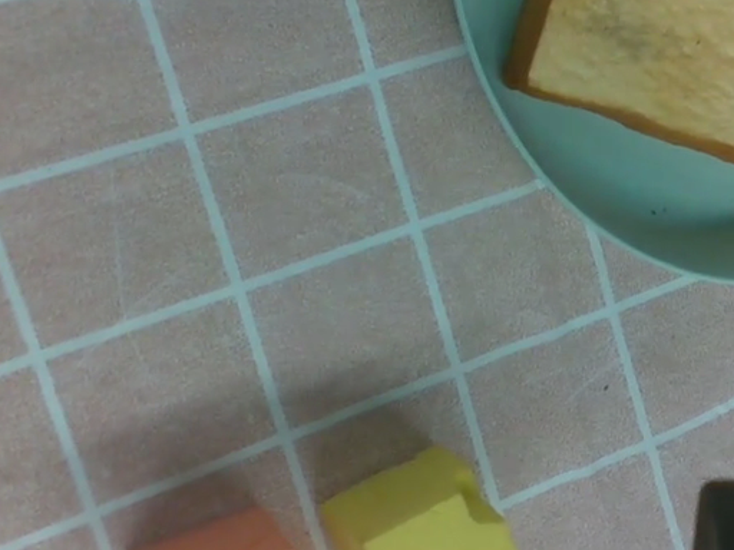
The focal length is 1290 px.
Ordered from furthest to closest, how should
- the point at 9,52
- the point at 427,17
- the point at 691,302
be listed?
the point at 691,302 > the point at 427,17 > the point at 9,52

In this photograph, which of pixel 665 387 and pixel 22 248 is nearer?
pixel 22 248

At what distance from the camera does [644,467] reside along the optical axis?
0.36 m

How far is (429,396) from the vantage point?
13.41 inches

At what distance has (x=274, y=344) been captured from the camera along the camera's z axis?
326 mm

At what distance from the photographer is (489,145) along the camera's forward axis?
338 millimetres

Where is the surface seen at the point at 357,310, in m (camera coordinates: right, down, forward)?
(-0.002, 0.009, 0.332)

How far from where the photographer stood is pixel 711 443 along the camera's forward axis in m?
0.37

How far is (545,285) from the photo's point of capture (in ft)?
1.14

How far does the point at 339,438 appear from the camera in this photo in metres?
0.33

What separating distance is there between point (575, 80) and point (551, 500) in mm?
116

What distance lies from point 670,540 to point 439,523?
0.09 meters

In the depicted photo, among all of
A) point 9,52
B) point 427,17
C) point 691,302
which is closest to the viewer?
point 9,52

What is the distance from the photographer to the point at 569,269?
350 mm

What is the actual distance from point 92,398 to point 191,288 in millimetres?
35

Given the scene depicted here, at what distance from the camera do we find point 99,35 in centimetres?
30.5

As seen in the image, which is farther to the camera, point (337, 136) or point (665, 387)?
point (665, 387)

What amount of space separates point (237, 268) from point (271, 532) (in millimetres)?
64

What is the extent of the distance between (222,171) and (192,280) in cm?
2.7

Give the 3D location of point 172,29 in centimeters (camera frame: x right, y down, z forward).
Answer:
(-4.6, -5.8, 31.0)

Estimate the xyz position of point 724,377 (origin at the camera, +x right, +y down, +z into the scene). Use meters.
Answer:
(0.104, 0.030, 0.370)

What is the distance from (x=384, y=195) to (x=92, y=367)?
8.3cm

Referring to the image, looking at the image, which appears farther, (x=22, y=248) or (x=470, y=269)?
(x=470, y=269)
